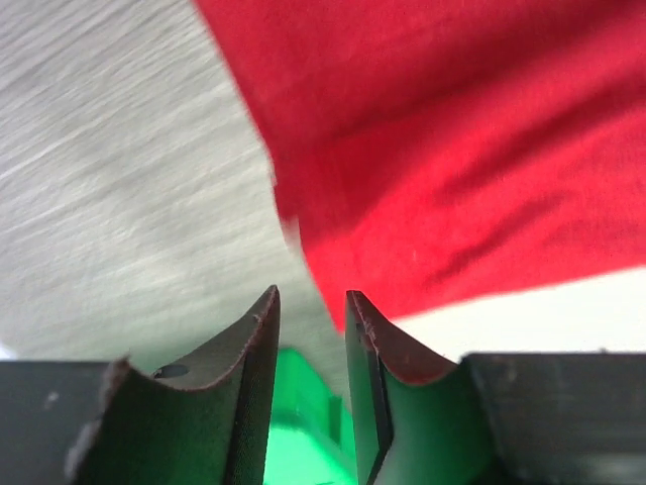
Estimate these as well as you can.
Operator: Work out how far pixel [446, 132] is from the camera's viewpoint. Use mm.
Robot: Estimated at 160mm.
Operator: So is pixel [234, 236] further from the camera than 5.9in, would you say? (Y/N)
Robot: Y
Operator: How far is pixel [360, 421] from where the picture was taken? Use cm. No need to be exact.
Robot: Its depth is about 9cm.
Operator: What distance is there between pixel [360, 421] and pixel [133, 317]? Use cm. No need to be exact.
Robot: The distance is about 20cm.
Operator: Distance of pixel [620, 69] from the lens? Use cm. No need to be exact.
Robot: Roughly 14cm.
